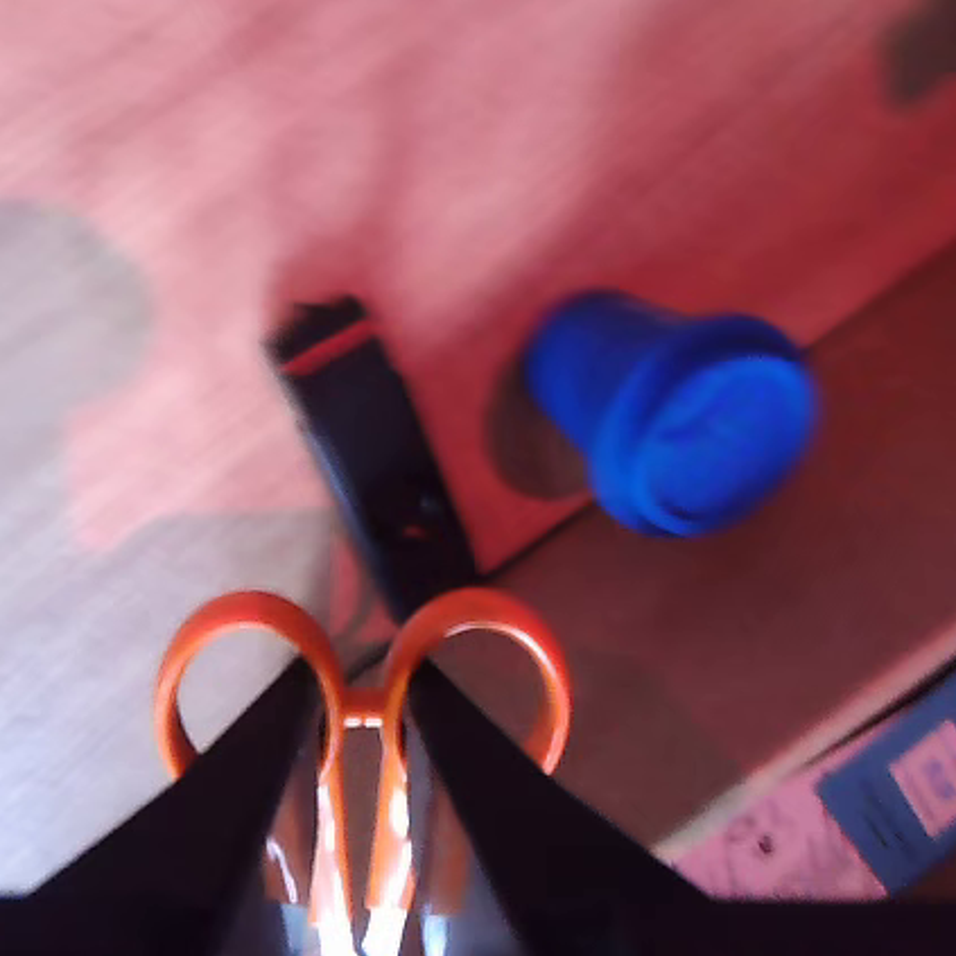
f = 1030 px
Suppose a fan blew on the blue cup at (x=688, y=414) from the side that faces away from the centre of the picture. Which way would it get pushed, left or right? left
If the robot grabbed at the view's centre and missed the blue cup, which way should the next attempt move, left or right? right
